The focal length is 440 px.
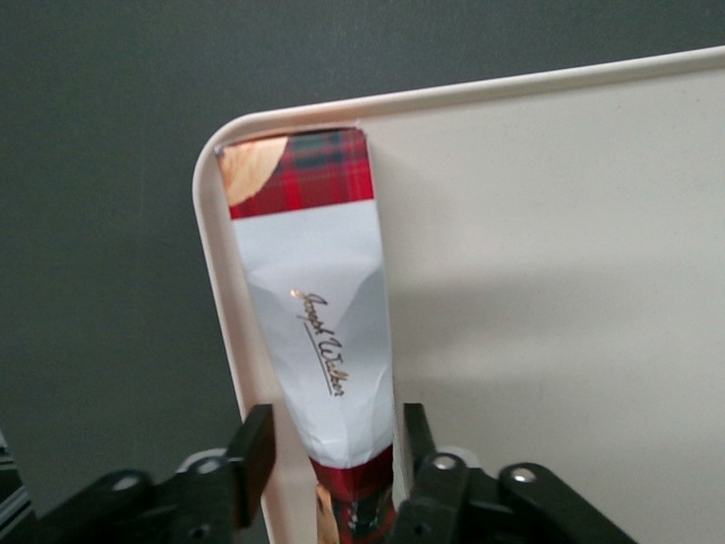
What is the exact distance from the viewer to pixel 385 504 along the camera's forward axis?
15.7cm

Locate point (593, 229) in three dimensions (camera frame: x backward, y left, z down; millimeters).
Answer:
(-180, -94, -20)

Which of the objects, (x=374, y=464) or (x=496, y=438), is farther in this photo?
(x=496, y=438)

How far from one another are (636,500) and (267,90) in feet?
0.830

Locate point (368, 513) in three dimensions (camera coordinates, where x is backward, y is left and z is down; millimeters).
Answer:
(-153, -1, 82)

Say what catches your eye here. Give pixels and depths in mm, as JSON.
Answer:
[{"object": "red cookie box", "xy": [318, 329], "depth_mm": 130}]

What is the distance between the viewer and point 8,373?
0.713ft

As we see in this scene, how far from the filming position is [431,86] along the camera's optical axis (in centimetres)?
17.0

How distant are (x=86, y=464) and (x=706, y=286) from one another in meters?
0.305

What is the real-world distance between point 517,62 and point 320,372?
0.135 m

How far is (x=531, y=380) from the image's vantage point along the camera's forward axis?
199 mm

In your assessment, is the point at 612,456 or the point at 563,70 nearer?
the point at 563,70

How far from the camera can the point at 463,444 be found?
21.0cm

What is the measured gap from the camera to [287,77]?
172mm

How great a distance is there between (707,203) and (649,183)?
2.5 centimetres

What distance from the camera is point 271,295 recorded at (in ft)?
0.422

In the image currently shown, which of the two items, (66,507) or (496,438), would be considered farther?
(496,438)

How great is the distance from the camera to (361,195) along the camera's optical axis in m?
0.119
